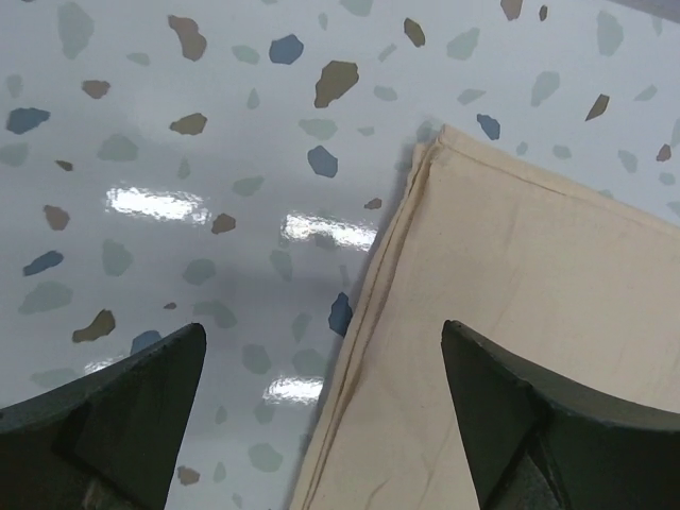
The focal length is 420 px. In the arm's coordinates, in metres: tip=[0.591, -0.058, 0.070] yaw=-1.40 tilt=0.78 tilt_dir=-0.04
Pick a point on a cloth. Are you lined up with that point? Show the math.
Cloth: pixel (496, 244)
Where the gripper would land if it went straight down: (307, 302)
Offset right in the image ≈ 0.097 m
Offset up in the image ≈ 0.026 m
Image right, in the arm's axes = (cos(yaw), sin(yaw)) = (cos(-1.40), sin(-1.40)) = (0.170, -0.985)
Image up, in the arm's axes = (-sin(yaw), cos(yaw)) = (0.985, 0.170)
Move = offset right × image right + offset up × image up = 0.097 × (0.170, -0.985) + 0.026 × (0.985, 0.170) = (0.042, -0.091) m
Target = tip + move = (0.591, -0.058) + (0.042, -0.091) = (0.633, -0.149) m
Distance to move = √(0.042² + (-0.091)²) = 0.100 m
Lined up (within 0.02 m)? 0.100 ≥ 0.02, so no
